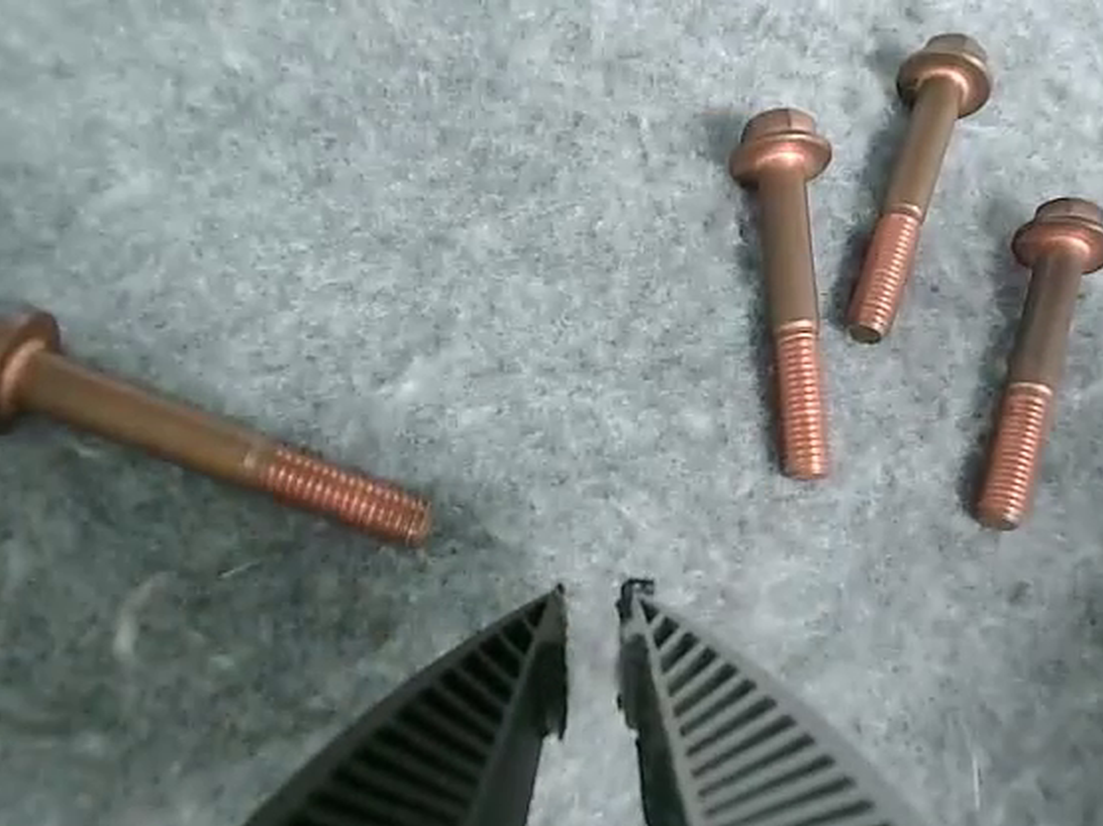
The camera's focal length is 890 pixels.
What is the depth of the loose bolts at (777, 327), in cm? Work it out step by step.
Real span ≈ 7.1 cm
Endpoints: (776, 452), (780, 109)
Apparent span = √((780 - 776)² + (452 - 109)²) = 343 px
Distance from the camera = focal length · real span / apparent span = 890 · 7.1 / 343 = 18.4 cm
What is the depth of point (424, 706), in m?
0.103
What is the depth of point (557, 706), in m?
0.121
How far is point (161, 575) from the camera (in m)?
0.141
